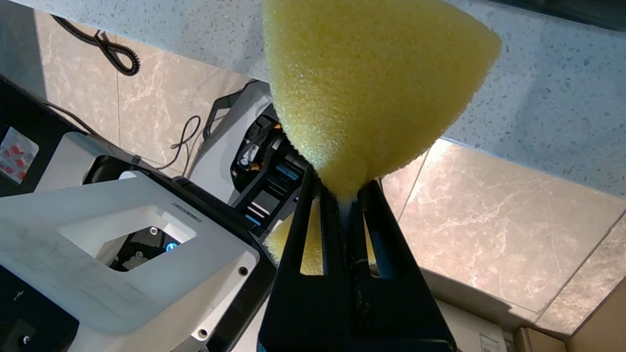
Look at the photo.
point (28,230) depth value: 0.235 m
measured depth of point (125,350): 0.218 m
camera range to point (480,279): 1.289 m
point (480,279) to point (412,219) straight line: 0.328 m
